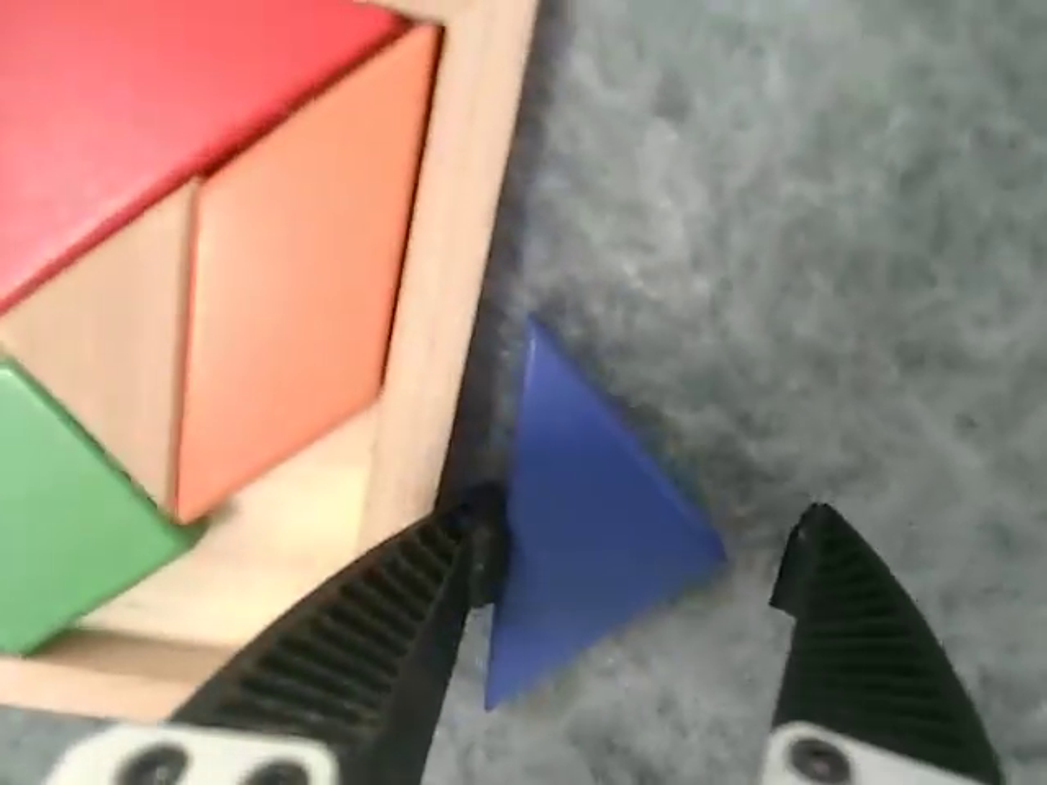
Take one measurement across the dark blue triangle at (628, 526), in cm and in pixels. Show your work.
Physical span: about 3.2 cm
Endpoints: (506, 513), (719, 537)
Span in pixels = sqrt((719 - 506)^2 + (537 - 513)^2) = 214 px
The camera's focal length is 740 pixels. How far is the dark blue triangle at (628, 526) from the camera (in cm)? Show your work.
Distance from the camera = focal length * physical span / span in pixels = 740 * 3.2 / 214 = 11.1 cm
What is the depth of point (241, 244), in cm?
9.5
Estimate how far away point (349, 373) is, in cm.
10.2
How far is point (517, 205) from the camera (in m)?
0.103
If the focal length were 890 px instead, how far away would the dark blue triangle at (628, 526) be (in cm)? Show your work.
Distance from the camera = focal length * physical span / span in pixels = 890 * 3.2 / 214 = 13.3 cm
